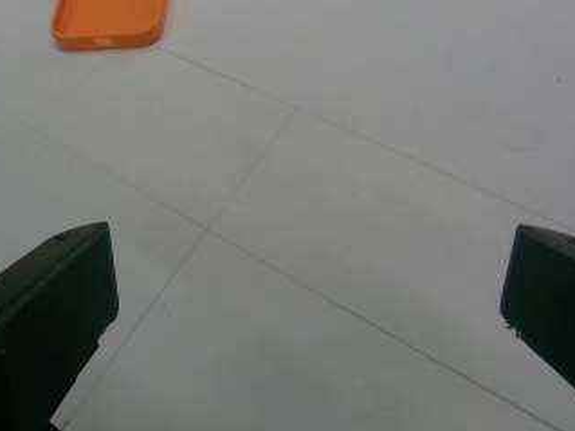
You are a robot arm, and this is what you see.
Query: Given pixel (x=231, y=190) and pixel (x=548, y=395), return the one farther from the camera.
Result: pixel (x=231, y=190)
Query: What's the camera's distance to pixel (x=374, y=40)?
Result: 0.261 meters
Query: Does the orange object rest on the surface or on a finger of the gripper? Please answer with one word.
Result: Surface
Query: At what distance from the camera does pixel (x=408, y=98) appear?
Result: 0.239 meters
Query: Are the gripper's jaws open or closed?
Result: The gripper's jaws are open.
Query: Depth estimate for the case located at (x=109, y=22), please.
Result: 0.271 meters
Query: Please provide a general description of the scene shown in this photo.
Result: The photo shows a pale, flat surface crossed by thin, straight lines. Part of an orange, shallow object with rounded corners and a raised rim is visible at the upper left. Two dark gripper fingers enter the view from the left and right edges.
